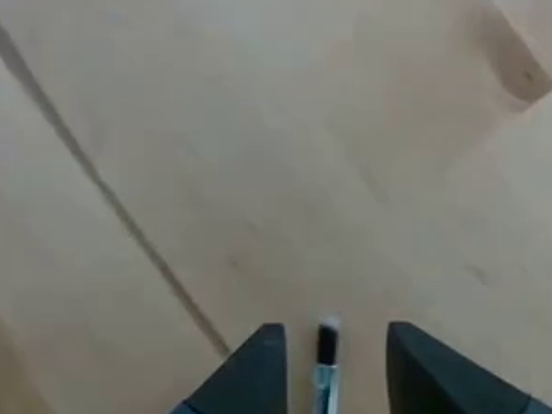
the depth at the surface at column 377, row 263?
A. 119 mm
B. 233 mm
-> A
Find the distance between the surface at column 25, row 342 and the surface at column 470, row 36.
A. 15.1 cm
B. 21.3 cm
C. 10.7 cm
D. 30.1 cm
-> C
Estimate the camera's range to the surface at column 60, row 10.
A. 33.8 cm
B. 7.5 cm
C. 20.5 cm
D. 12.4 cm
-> D
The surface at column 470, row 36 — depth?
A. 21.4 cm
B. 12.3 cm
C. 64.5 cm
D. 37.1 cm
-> B
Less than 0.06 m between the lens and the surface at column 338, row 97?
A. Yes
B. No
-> B
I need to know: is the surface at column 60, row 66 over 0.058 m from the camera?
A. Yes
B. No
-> A
